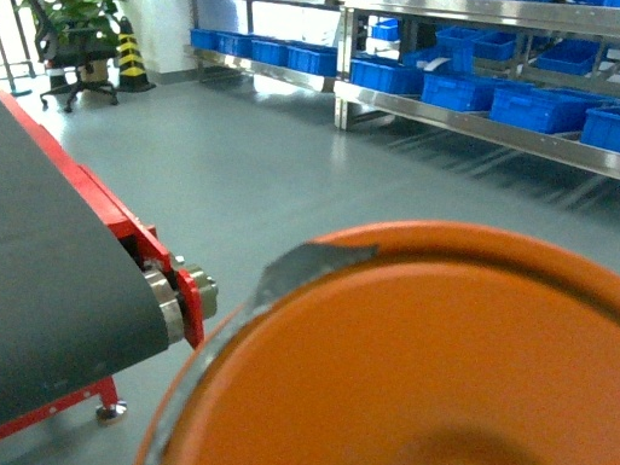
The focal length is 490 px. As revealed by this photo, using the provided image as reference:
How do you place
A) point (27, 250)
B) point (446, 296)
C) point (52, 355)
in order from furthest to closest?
1. point (27, 250)
2. point (52, 355)
3. point (446, 296)

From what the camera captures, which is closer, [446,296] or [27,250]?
[446,296]

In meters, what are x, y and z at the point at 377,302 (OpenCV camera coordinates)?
(0.014, 0.015, 0.100)

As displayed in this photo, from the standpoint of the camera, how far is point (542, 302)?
0.102 metres

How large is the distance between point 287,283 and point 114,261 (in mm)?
470

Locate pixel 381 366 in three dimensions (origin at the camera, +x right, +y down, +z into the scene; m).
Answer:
(0.014, 0.026, 0.095)

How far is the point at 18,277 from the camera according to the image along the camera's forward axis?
0.490m

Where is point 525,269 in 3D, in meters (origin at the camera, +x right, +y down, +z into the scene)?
(0.047, 0.008, 0.107)

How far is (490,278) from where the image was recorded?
106 millimetres

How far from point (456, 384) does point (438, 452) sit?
1.4 centimetres

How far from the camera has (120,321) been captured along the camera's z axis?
46.4cm

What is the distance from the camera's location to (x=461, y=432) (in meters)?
0.088

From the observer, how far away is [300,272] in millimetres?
104

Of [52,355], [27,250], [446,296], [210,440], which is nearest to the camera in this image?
[210,440]

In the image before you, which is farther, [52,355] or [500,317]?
[52,355]

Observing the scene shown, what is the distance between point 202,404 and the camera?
8.5 cm

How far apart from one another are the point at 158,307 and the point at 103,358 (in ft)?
0.229

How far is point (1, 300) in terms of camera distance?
1.501ft

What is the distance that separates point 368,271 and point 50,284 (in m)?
0.469

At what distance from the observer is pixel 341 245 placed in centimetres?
10.9

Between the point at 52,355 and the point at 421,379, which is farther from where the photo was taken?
the point at 52,355
